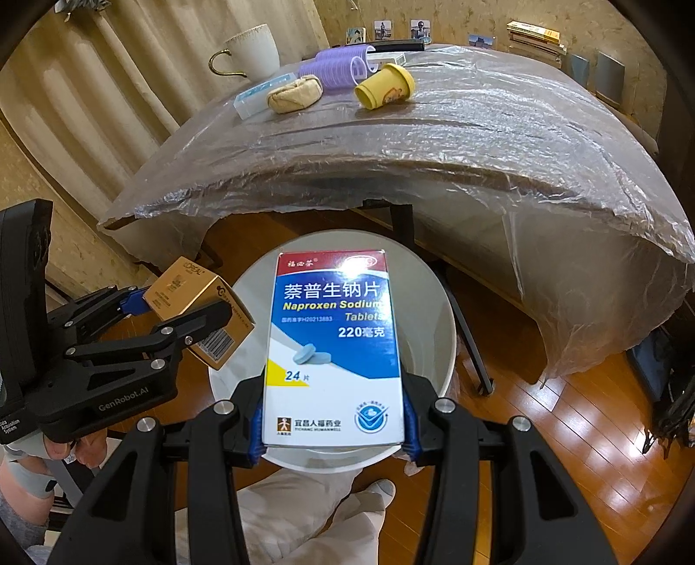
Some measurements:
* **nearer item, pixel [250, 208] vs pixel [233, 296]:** Pixel [233, 296]
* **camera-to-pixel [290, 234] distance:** 1375 mm
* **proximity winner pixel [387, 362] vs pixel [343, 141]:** Pixel [387, 362]
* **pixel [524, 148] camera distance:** 119 mm
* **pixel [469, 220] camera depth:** 675 mm
